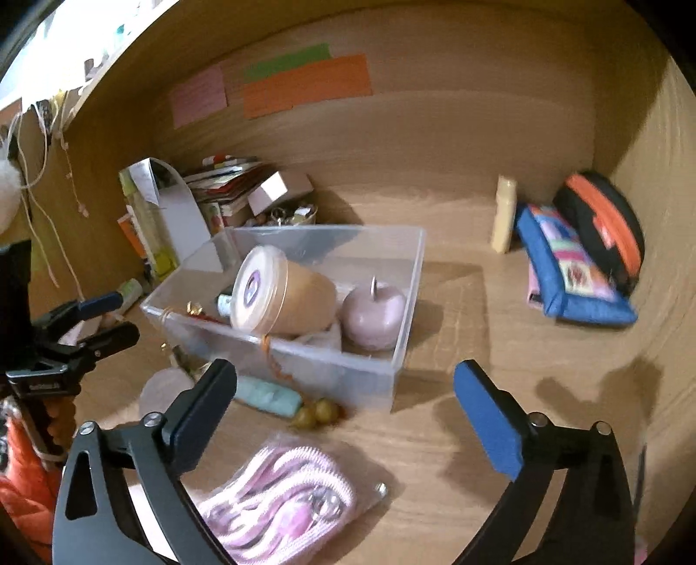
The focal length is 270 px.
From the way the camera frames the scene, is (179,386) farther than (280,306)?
Yes

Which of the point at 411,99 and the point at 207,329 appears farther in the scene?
the point at 411,99

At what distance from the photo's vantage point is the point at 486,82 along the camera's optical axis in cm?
22.3

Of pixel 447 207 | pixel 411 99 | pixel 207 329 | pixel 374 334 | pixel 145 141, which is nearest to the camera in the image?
pixel 207 329

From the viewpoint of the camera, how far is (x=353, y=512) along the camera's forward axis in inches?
4.94

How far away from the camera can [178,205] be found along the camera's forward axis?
13.39 inches

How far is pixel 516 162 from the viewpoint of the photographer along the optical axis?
27.4 centimetres

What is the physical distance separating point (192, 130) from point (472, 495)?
62.6cm

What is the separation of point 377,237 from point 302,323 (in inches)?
4.98

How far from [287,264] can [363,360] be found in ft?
0.271

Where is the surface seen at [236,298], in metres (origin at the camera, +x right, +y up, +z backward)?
(-0.088, -0.007, -0.209)

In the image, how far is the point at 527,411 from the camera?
0.158 meters

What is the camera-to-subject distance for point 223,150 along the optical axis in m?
0.396

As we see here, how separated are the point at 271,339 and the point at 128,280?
18.21 inches

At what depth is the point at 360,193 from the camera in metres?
0.386

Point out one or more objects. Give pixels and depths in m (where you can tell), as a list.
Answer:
- teal tube (269,397): 0.200 m
- round lidded tub (279,295): 0.173 m
- cream tube (504,213): 0.280 m
- clear plastic bin (409,278)
- bagged pink cord (279,496)
- black-and-orange pouch (609,225)

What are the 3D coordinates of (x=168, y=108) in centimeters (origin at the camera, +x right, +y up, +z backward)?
(-35.0, 36.2, -35.6)

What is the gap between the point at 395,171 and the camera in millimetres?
348
